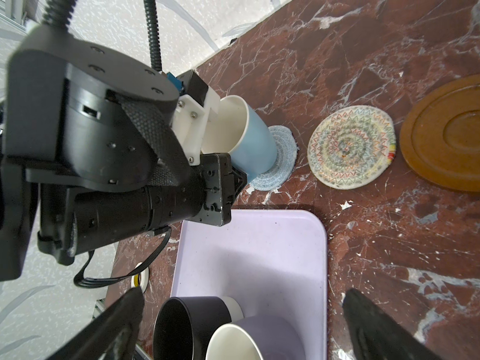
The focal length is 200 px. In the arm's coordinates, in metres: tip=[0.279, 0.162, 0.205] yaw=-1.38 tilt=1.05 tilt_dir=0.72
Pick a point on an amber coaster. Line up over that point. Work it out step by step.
Amber coaster: pixel (470, 130)
Spot straight below the gripper: (351, 278)
Gap right in the image ≈ 0.130 m
Gap up in the image ≈ 0.123 m
Image right, in the arm's axes = (cos(yaw), sin(yaw)) = (cos(-1.38), sin(-1.38)) = (0.190, -0.982)
Image up, in the arm's axes = (-sin(yaw), cos(yaw)) = (0.982, 0.190)
Move = gap right × image right + gap up × image up = 0.130 × (0.190, -0.982) + 0.123 × (0.982, 0.190) = (0.145, -0.104) m
New position = tip + move = (0.279, 0.162) + (0.145, -0.104) = (0.424, 0.058) m
Length of the move = √(0.145² + (-0.104)²) = 0.178 m
Already lined up (within 0.02 m)? 0.178 ≥ 0.02, so no
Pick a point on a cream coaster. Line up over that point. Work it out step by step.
Cream coaster: pixel (352, 146)
Spot straight below the gripper: (351, 278)
Gap right in the image ≈ 0.031 m
Gap up in the image ≈ 0.146 m
Image right, in the arm's axes = (cos(yaw), sin(yaw)) = (cos(-1.38), sin(-1.38)) = (0.190, -0.982)
Image up, in the arm's axes = (-sin(yaw), cos(yaw)) = (0.982, 0.190)
Move = gap right × image right + gap up × image up = 0.031 × (0.190, -0.982) + 0.146 × (0.982, 0.190) = (0.149, -0.003) m
New position = tip + move = (0.279, 0.162) + (0.149, -0.003) = (0.428, 0.159) m
Length of the move = √(0.149² + (-0.003)²) = 0.149 m
Already lined up (within 0.02 m)? 0.149 ≥ 0.02, so no
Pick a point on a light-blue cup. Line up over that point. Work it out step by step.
Light-blue cup: pixel (252, 146)
Spot straight below the gripper: (351, 278)
Gap right in the image ≈ -0.064 m
Gap up in the image ≈ 0.145 m
Image right, in the arm's axes = (cos(yaw), sin(yaw)) = (cos(-1.38), sin(-1.38)) = (0.190, -0.982)
Image up, in the arm's axes = (-sin(yaw), cos(yaw)) = (0.982, 0.190)
Move = gap right × image right + gap up × image up = -0.064 × (0.190, -0.982) + 0.145 × (0.982, 0.190) = (0.130, 0.090) m
New position = tip + move = (0.279, 0.162) + (0.130, 0.090) = (0.409, 0.252) m
Length of the move = √(0.130² + 0.090²) = 0.158 m
Already lined up (within 0.02 m)? 0.158 ≥ 0.02, so no
